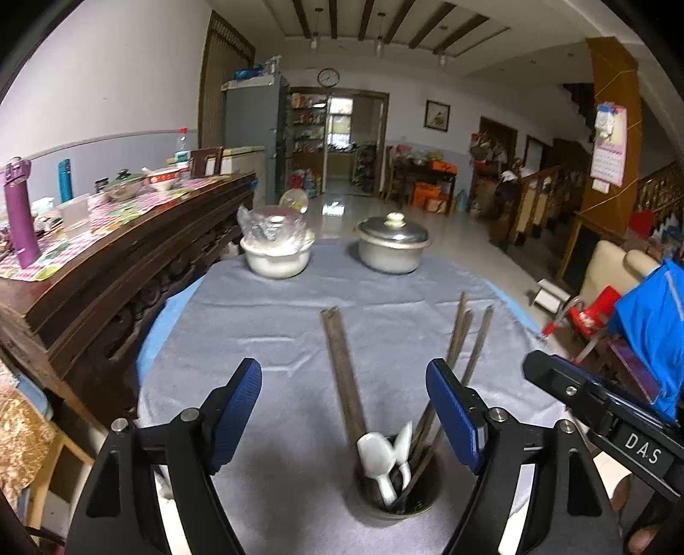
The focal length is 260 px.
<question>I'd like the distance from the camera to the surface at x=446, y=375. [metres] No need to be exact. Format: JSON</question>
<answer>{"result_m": 0.10}</answer>
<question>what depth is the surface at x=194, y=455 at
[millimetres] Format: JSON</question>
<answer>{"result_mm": 59}</answer>
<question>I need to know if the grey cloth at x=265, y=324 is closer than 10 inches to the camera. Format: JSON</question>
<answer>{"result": false}</answer>
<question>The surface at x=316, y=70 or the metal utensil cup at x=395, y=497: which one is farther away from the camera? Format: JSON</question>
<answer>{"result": "surface at x=316, y=70"}</answer>
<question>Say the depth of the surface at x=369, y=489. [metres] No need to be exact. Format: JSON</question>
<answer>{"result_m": 0.19}</answer>
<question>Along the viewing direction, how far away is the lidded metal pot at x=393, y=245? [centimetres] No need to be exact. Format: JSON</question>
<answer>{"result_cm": 63}</answer>
